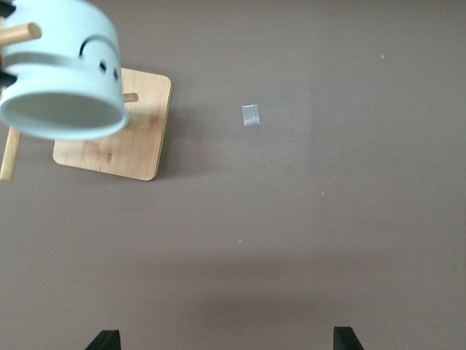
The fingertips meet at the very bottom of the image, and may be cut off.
In the photo, the black handle at (x=0, y=6) is found to the left of the gripper.
As far as I can tell, the black handle at (x=0, y=6) is 253 millimeters from the camera.
